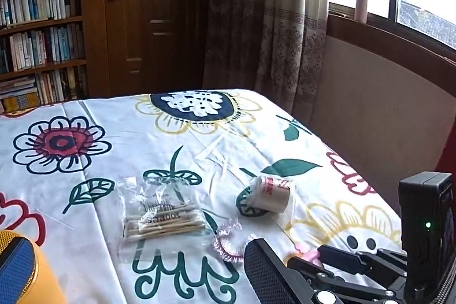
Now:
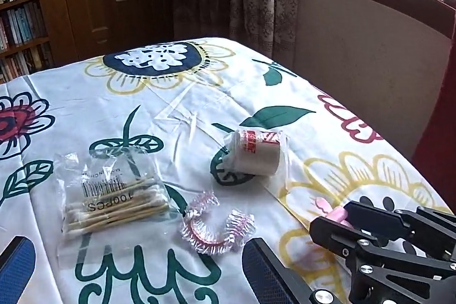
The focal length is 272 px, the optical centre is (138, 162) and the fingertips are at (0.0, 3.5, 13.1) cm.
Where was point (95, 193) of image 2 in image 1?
[151, 210]
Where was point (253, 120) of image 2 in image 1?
[271, 169]
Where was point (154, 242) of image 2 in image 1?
[192, 250]
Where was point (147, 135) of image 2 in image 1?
[189, 171]
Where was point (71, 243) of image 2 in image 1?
[130, 245]
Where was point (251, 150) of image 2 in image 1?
[269, 192]
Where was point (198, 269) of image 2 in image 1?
[223, 272]
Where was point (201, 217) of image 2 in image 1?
[228, 236]
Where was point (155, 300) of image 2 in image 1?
[191, 290]
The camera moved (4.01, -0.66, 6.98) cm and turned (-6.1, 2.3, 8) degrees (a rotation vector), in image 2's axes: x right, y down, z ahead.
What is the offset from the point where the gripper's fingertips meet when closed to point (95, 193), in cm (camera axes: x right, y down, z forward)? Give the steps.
Same point in image 1: (151, 210)
Lens distortion: small
With the camera's turn undone = (151, 210) rotated by (6.1, -2.3, -8) degrees = (144, 179)
Disparity in x = 144 − 95 = 49 px
Pixels from centre = 144 − 138 = 6 px
Depth = (focal length × move right − pixels from centre × move ahead) ÷ disparity = (272 × 4.01 − 6 × 6.98) ÷ 49 = (1090.72 − 41.88) ÷ 49 = 1048.84 ÷ 49 = 21.4 cm
Right of the camera = (x − centre x) × depth ÷ focal length = (95 − 138) × 21.4 ÷ 272 = -3.4 cm
Down from the camera = (y − centre y) × depth ÷ focal length = (193 − 162) × 21.4 ÷ 272 = 2.4 cm
From the fingertips = (right, down, depth) − fingertips = (-3.4, 2.4, 21.4) − (0.0, 3.5, 13.1) = (-3.4, -1.1, 8.3) cm
Between the fingers? no
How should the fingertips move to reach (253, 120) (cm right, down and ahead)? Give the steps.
Same point in image 1: (271, 169)
Lens distortion: too large to triangulate
Estimated depth ≈ 27.6 cm
Right of the camera ≈ 12.6 cm
Down from the camera ≈ -4.6 cm
From the fingertips = (right, down, depth) − fingertips = (12.6, -4.6, 27.6) − (0.0, 3.5, 13.1) = (12.6, -8.1, 14.5) cm
Between the fingers? no
